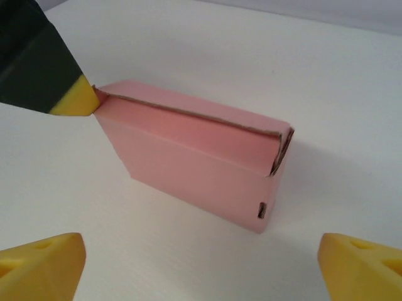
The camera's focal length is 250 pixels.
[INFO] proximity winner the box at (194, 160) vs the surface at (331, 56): box at (194, 160)
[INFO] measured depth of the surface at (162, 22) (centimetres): 49.4
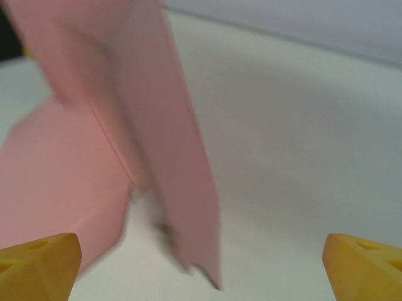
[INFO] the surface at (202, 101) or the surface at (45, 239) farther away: surface at (202, 101)
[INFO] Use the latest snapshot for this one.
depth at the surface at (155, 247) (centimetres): 29.9
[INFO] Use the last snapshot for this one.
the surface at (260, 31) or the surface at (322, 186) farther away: surface at (260, 31)
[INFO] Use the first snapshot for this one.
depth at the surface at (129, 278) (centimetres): 20.2
